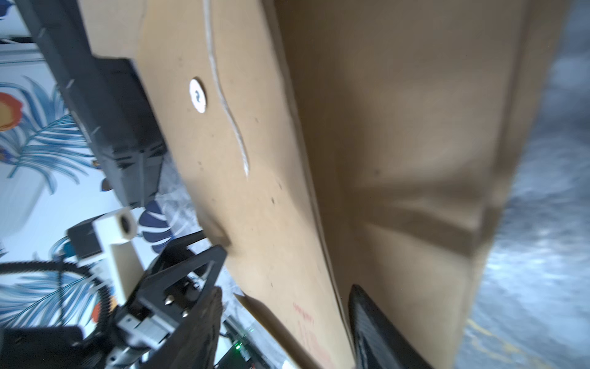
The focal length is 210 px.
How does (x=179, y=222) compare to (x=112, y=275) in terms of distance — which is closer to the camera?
(x=112, y=275)

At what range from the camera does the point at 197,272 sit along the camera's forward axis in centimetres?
22.5

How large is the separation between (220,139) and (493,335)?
17.7 centimetres

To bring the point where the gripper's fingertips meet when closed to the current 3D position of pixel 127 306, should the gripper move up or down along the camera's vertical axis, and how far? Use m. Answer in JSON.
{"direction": "down", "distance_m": 0.069}

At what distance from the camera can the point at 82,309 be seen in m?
0.533

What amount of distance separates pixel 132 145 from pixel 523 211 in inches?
13.64

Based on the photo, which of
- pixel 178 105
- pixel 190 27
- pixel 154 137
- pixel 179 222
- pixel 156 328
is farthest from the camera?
pixel 179 222

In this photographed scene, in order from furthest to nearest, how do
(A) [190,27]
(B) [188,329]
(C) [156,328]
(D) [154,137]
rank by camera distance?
(D) [154,137], (C) [156,328], (A) [190,27], (B) [188,329]

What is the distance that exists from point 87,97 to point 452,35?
13.70 inches

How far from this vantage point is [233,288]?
1.244ft

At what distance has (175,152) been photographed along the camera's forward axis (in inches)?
10.55

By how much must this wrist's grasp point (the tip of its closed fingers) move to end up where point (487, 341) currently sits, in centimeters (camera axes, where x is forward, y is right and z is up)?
(0.1, 9.3, -1.9)

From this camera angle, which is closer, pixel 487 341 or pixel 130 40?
pixel 487 341

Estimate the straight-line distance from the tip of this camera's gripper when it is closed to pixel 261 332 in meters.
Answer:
0.350

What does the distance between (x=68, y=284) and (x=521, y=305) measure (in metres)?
0.804

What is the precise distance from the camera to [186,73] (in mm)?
148

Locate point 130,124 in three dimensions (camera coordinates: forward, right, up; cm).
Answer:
(26.3, -19.8, 6.7)

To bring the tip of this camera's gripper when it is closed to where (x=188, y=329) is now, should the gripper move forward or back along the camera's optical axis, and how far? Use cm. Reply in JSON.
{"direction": "back", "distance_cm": 2.6}

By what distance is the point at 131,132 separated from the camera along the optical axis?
263 millimetres

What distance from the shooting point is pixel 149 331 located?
215mm

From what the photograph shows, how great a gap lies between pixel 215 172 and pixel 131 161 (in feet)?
0.621

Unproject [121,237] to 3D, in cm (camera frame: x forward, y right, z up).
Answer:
(21.3, -17.0, -5.5)

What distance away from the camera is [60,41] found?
24.8cm

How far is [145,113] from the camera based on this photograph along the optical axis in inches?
10.86

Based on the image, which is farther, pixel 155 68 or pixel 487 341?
pixel 155 68

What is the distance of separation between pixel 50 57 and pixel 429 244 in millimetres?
433

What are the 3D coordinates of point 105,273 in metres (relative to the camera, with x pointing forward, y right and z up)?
(0.231, -0.202, -0.097)
